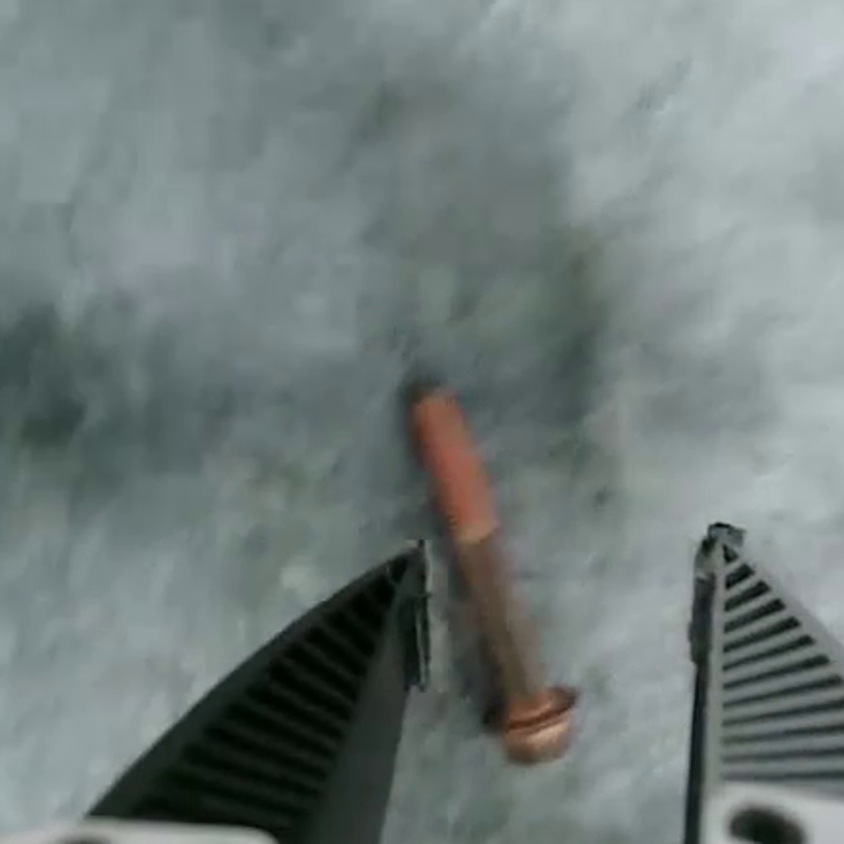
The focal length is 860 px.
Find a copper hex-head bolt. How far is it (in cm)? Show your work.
Location: (536, 710)
Edge pixels: (446, 392), (550, 759)
Size in pixels = sqrt((550 - 446)**2 + (759 - 392)**2) = 381 px
Actual size ~ 7.7 cm
Distance = focal length * actual size / size in pixels = 860 * 7.7 / 381 = 17.4 cm
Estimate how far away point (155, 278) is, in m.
0.16
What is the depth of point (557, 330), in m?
0.19
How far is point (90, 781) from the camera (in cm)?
15.2
